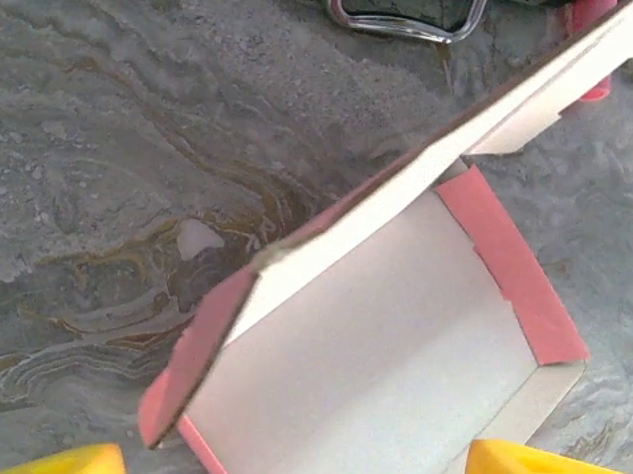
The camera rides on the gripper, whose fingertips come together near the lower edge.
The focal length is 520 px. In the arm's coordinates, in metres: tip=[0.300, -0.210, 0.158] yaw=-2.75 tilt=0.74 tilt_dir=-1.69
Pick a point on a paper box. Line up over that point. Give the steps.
Paper box: pixel (401, 331)
Where the gripper would land: (163, 416)
Offset right in the image ≈ 0.127 m
Offset up in the image ≈ 0.038 m
Image right, in the arm's axes = (cos(yaw), sin(yaw)) = (cos(-2.75), sin(-2.75)) = (-0.924, -0.382)
Image up, in the arm's axes = (-sin(yaw), cos(yaw)) = (0.382, -0.924)
Move = offset right × image right + offset up × image up = 0.127 × (-0.924, -0.382) + 0.038 × (0.382, -0.924) = (-0.103, -0.084) m
New position = tip + move = (0.300, -0.210) + (-0.103, -0.084) = (0.197, -0.294) m
Length of the move = √((-0.103)² + (-0.084)²) = 0.133 m
Lined up to begin with (within 0.02 m)? 0.133 ≥ 0.02, so no
